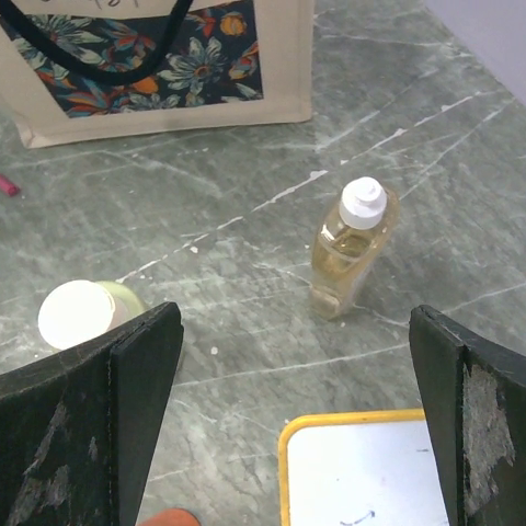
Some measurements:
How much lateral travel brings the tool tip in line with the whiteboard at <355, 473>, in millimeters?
The arm's lateral step to align the jaws with the whiteboard at <355, 473> is 32 millimeters right.
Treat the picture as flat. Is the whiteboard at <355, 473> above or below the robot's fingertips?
In the picture, the whiteboard at <355, 473> is below the robot's fingertips.
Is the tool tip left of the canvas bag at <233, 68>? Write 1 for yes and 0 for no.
0
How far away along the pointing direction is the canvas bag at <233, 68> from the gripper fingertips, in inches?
To be level with the canvas bag at <233, 68>, the gripper must still advance 14.8 inches.
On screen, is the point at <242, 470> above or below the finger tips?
The point at <242, 470> appears below the finger tips in the picture.
